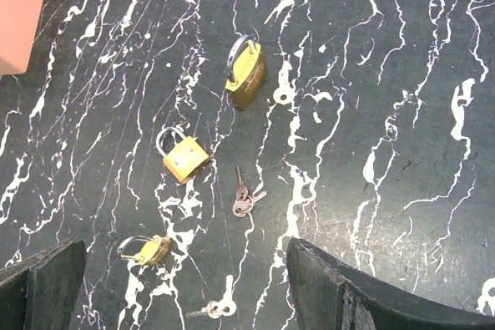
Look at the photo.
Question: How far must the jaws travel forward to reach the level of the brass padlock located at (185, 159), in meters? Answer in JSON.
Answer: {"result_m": 0.171}

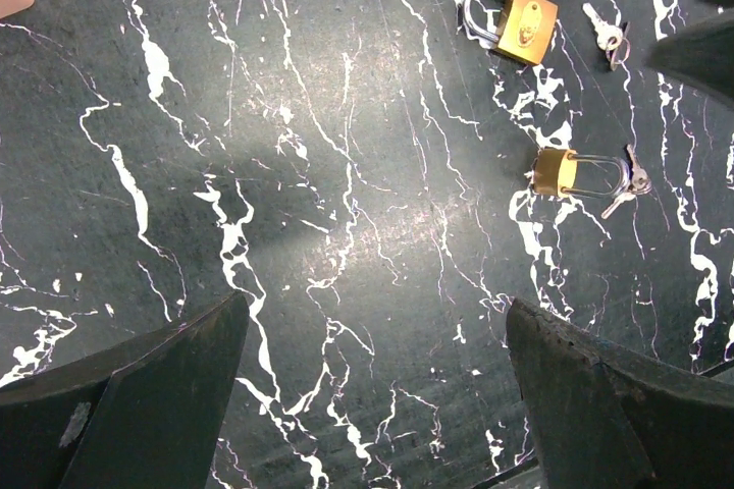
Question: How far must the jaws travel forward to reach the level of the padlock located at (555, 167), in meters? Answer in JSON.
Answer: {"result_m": 0.135}

